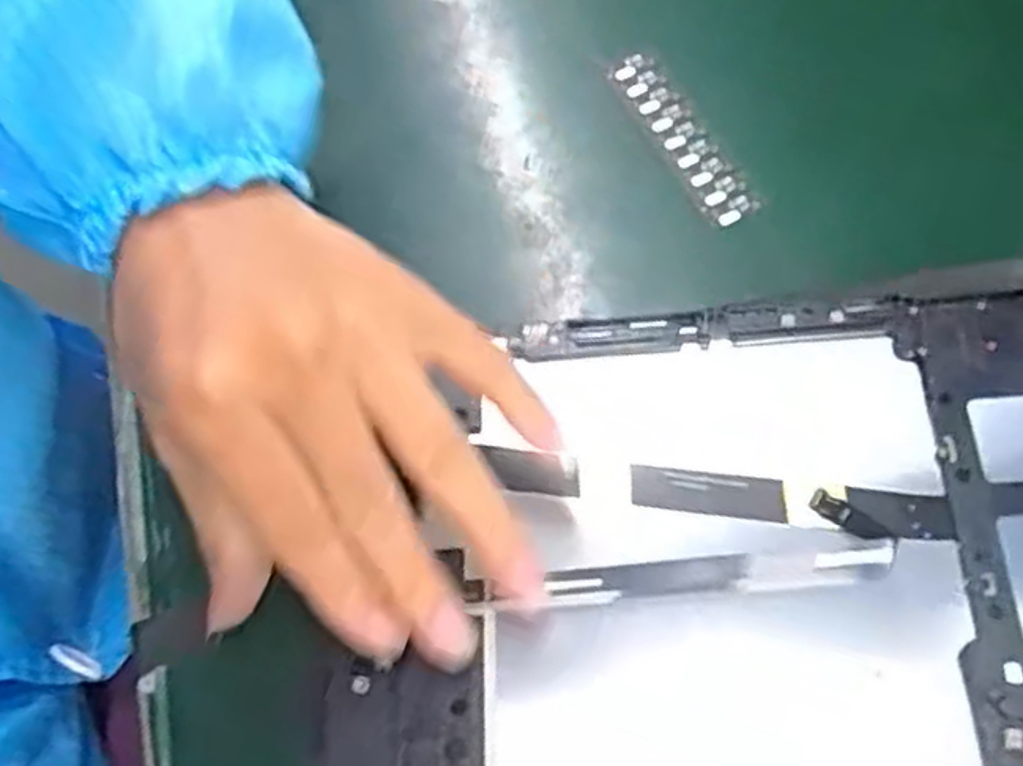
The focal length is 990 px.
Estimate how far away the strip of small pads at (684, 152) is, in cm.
38.3
